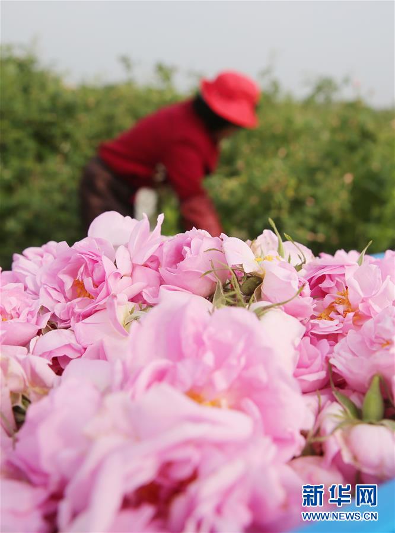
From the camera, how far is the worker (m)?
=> approx. 3.38 m
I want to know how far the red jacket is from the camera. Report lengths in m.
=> approx. 3.36 m
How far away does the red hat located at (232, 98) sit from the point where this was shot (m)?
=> approx. 3.51 m
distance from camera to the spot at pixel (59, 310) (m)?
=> approx. 1.57 m
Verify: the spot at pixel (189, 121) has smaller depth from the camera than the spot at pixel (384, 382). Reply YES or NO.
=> NO
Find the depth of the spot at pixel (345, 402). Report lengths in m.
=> approx. 1.42 m
